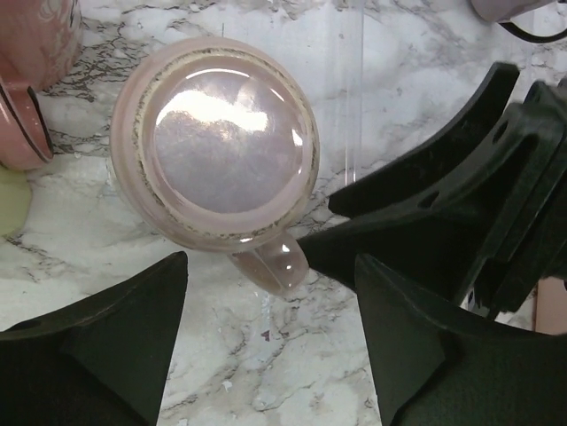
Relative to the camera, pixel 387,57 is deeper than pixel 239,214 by 0.18 m.
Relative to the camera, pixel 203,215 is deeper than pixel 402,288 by 0.03 m.
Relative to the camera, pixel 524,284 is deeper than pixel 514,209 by 0.02 m.
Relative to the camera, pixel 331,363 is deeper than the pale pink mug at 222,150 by 0.17 m.
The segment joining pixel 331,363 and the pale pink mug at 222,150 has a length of 0.24 m.
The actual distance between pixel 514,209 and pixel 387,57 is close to 0.24 m.
